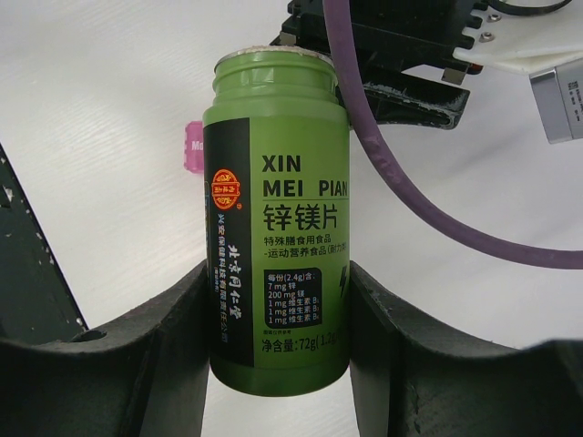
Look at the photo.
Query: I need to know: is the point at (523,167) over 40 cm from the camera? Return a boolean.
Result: false
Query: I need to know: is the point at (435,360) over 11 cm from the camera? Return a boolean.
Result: false
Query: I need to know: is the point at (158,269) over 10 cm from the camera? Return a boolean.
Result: true
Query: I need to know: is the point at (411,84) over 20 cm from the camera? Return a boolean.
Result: false
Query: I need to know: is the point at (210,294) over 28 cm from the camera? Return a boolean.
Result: false
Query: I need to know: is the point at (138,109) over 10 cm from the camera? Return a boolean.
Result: true
